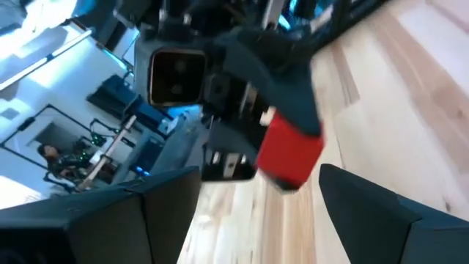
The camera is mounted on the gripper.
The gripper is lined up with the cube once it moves 2.0 cm to the right and 0.1 cm up.
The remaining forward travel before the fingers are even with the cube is 2.4 cm.
